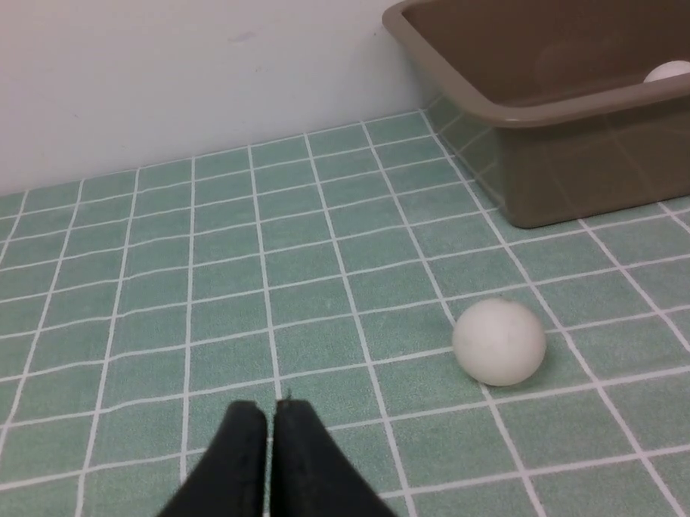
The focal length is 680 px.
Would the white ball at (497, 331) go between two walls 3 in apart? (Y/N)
Y.

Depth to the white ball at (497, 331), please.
It's roughly 0.303 m from the lens.

